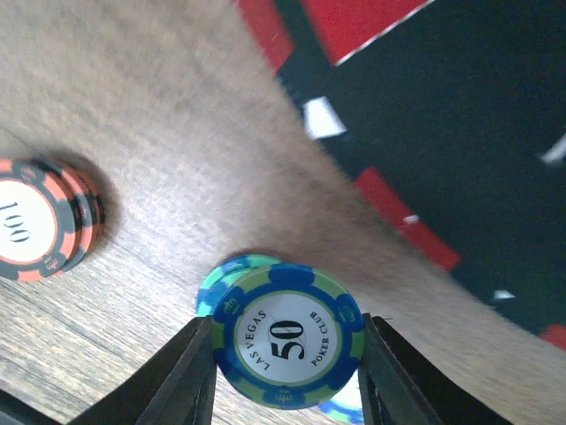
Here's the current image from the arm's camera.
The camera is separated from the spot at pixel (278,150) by 11.4 cm.
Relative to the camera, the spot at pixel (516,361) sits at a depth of 12.3 cm.
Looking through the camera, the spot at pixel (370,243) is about 11.8 cm away.
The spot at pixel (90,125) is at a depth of 11.6 cm.
